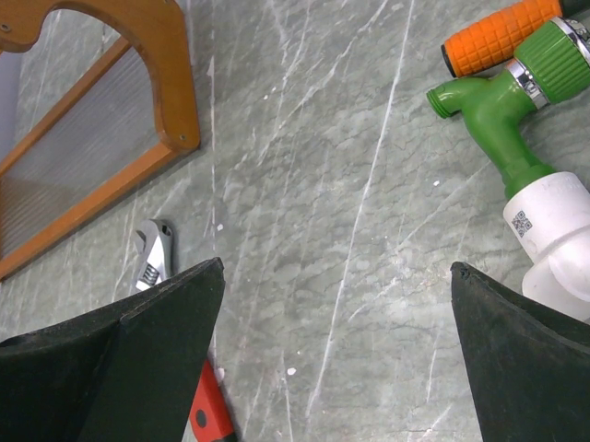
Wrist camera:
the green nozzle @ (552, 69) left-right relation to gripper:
right
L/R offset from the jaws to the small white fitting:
right: 101 millimeters
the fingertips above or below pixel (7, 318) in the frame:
above
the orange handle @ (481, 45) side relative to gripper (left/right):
right
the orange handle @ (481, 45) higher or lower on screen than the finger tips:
higher
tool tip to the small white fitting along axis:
7 millimeters
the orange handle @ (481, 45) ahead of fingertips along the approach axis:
138 millimeters
